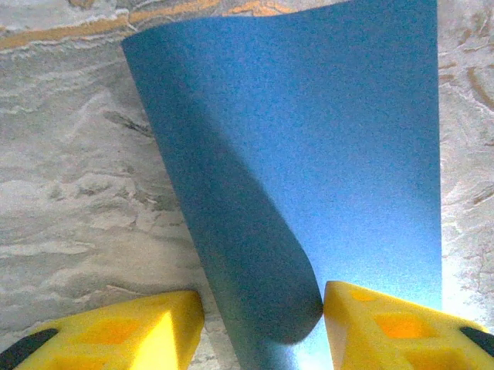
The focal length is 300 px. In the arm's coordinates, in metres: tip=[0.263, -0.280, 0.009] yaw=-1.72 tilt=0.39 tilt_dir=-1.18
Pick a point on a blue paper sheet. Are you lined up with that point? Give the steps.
Blue paper sheet: at (296, 121)
Where the gripper would land: (255, 299)
Offset right in the picture ~ 0.011 m
Offset up in the picture ~ 0.053 m
Picture right, in the arm's axes = (cos(yaw), sin(yaw)) = (cos(-1.72), sin(-1.72)) = (-0.149, -0.989)
Picture up, in the arm's axes = (-sin(yaw), cos(yaw)) = (0.989, -0.149)
Move = offset right * picture right + offset up * picture up = 0.011 * (-0.149, -0.989) + 0.053 * (0.989, -0.149) = (0.051, -0.019) m
Target = tip + move = (0.263, -0.280) + (0.051, -0.019) = (0.314, -0.299) m
Length of the move = sqrt(0.051**2 + (-0.019)**2) = 0.054 m
Lined up (within 0.02 m)? 0.054 >= 0.02, so no
